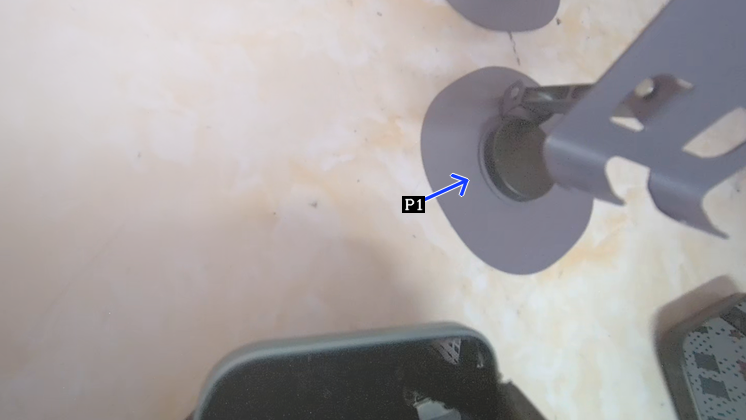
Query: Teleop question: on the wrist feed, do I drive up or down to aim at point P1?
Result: Up
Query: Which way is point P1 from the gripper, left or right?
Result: Right
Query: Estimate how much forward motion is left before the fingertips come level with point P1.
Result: Approximately 6.7 cm
